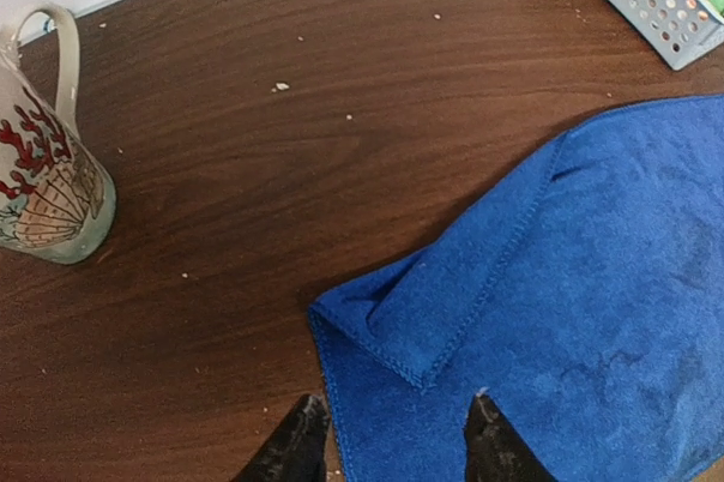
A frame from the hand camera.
Q: If the image were rotated 180 degrees, which side would the pale blue basket @ [680, 23] be on, right or left?
A: left
Q: Which half of the frame is the worse place to drop a tool that must not touch the part of the royal blue towel @ [591, 293], right or left?
A: right
